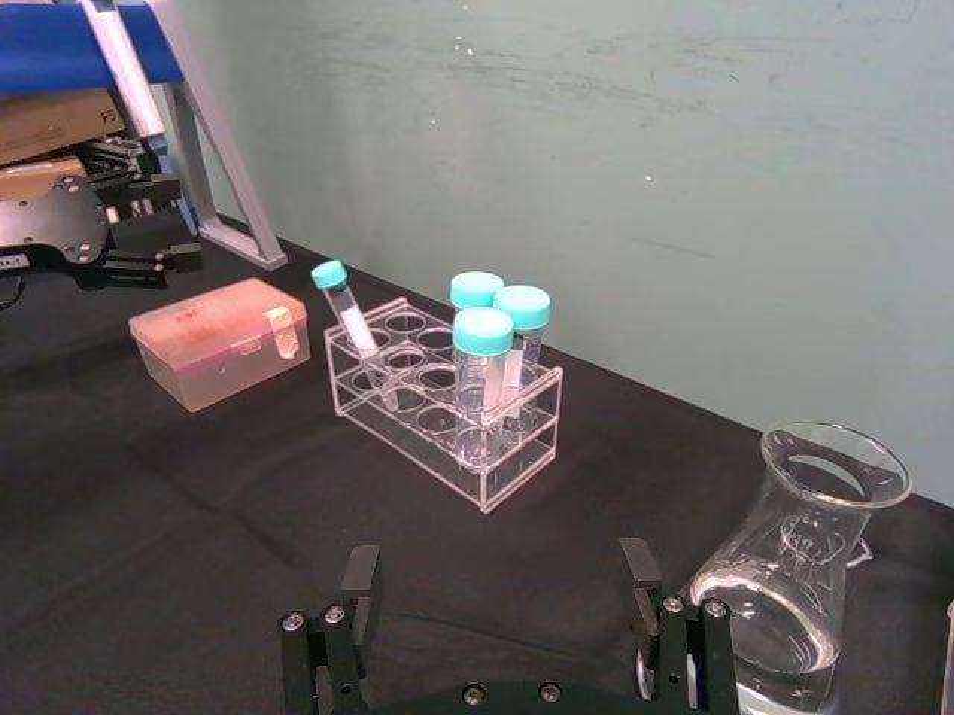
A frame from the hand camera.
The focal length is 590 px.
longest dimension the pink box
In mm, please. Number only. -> 132
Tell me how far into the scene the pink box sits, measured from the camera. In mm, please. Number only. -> 444
